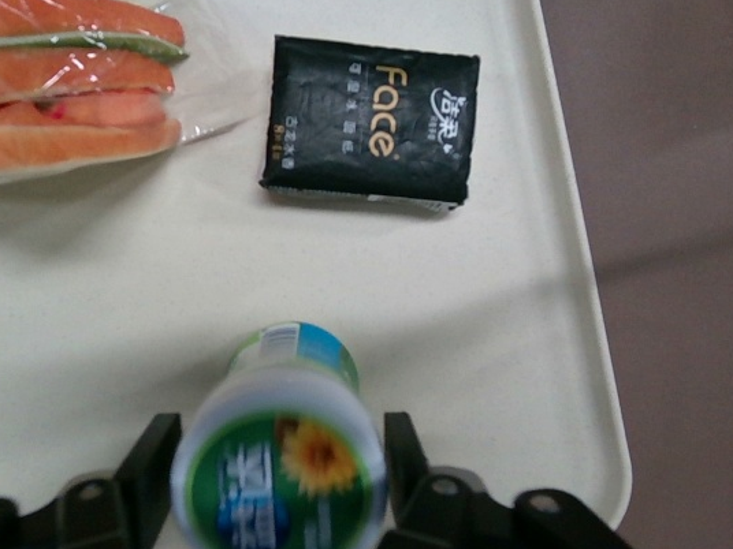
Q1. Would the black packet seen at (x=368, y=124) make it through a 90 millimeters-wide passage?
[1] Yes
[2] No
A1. 1

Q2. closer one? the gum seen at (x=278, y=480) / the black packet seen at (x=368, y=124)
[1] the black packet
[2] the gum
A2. 2

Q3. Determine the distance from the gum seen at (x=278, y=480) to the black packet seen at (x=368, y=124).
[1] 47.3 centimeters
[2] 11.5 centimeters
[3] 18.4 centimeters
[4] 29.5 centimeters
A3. 2

